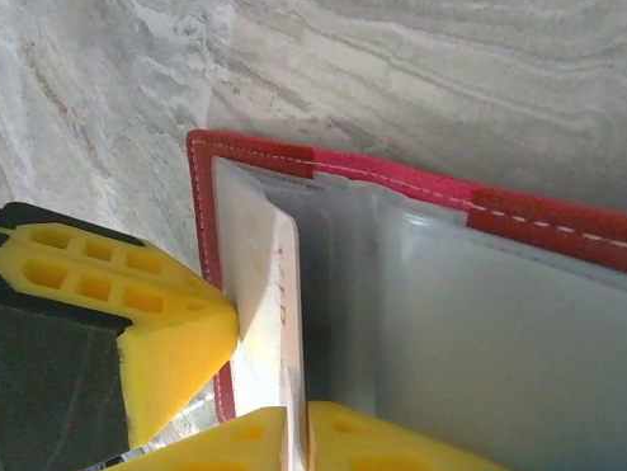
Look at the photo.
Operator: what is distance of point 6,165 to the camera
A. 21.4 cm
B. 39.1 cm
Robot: B
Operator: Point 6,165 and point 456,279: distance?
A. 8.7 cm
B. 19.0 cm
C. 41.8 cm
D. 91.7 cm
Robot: C
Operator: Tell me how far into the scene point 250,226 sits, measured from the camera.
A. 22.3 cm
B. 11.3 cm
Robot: B
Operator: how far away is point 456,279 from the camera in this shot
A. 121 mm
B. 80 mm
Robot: B
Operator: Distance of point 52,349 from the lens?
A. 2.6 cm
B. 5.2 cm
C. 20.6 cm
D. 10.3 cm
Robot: D
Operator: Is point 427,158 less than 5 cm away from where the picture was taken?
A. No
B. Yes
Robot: A
